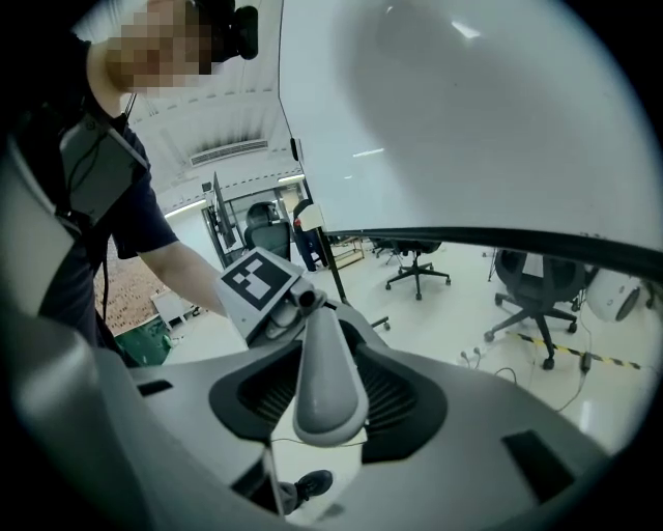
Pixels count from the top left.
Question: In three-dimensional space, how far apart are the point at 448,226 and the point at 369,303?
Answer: Around 1.47 meters

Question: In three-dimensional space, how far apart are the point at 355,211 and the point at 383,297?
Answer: Around 1.36 meters

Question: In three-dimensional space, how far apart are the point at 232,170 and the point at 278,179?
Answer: Around 1.34 meters

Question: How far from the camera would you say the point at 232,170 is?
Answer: Around 3.27 meters

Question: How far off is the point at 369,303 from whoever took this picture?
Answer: Around 1.53 meters

